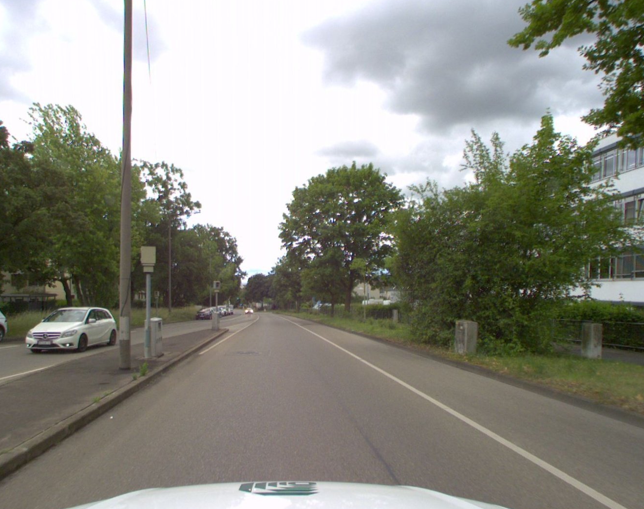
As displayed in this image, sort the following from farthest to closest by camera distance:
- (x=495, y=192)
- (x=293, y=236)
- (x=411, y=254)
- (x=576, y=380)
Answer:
(x=293, y=236), (x=411, y=254), (x=495, y=192), (x=576, y=380)

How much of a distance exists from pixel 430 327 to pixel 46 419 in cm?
1182

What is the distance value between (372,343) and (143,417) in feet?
44.1

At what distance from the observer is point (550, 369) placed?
997 centimetres

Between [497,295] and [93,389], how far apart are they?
444 inches

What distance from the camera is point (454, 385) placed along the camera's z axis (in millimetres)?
8981

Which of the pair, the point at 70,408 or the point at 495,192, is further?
the point at 495,192

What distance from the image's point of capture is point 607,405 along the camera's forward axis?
6.87 metres

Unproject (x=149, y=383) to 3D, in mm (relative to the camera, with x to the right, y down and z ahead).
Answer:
(-3380, 2465, 8670)

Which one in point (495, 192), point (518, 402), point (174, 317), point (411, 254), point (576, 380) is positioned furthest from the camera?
point (174, 317)

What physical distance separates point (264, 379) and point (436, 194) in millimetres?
8419

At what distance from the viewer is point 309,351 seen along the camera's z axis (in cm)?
1512

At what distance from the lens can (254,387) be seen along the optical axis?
8555 millimetres

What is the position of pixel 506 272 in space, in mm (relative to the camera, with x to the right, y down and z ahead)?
(4984, 530, 13656)

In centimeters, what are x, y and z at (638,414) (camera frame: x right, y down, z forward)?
(397, 202, 630)

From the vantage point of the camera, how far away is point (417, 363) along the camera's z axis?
1232 cm

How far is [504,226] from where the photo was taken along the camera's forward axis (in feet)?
46.5

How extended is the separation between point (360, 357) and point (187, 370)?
17.2 feet

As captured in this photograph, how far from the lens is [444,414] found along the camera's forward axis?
669cm

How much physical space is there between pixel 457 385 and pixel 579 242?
662 cm

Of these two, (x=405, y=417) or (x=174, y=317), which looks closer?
(x=405, y=417)

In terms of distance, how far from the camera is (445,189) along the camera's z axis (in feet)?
46.7

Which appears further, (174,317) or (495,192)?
(174,317)
